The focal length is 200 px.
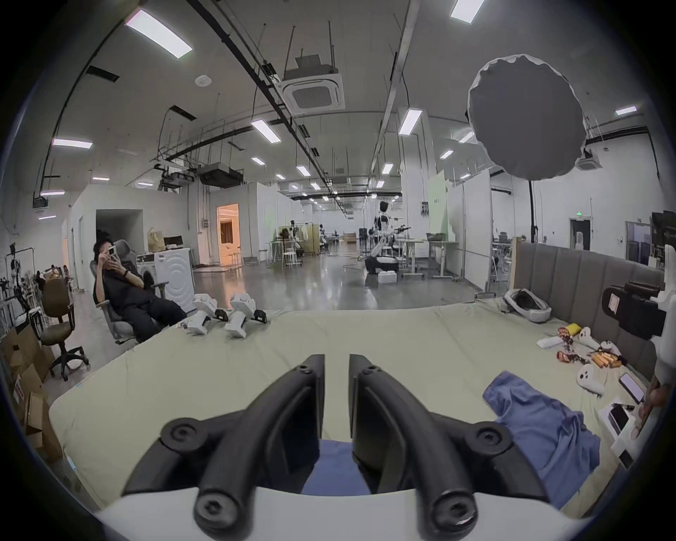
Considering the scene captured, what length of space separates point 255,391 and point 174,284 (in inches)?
88.61

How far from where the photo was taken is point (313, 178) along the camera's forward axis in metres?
7.24

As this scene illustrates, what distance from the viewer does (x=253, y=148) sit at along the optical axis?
5.90 m

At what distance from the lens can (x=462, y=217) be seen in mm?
3081

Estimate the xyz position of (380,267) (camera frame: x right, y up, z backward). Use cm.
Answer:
(87.5, 7.9, -403.2)

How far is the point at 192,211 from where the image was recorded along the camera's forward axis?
5759mm

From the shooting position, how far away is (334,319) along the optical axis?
0.92 m

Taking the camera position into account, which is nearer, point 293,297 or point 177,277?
point 177,277

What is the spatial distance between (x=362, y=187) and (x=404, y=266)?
13.961ft

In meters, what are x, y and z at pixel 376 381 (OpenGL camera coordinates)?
(0.017, -0.048, -0.078)

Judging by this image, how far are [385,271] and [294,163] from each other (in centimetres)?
595.4

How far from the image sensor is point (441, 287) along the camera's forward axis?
3.00 meters

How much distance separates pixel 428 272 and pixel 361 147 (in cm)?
542.6

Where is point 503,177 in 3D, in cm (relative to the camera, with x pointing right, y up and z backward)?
(721.3, 410.6, -612.0)

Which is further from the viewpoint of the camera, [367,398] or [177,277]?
[177,277]

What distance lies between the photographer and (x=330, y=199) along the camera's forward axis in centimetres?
713.9

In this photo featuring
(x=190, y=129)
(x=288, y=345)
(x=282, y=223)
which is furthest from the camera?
(x=282, y=223)

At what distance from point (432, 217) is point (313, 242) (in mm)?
4181

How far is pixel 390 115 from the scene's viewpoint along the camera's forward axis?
16.186 feet

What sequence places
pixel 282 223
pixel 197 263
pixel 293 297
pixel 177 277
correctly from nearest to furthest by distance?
pixel 177 277, pixel 293 297, pixel 197 263, pixel 282 223

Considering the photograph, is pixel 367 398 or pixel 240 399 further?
pixel 240 399

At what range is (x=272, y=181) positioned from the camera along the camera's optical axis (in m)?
7.26

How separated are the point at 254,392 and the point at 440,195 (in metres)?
4.32
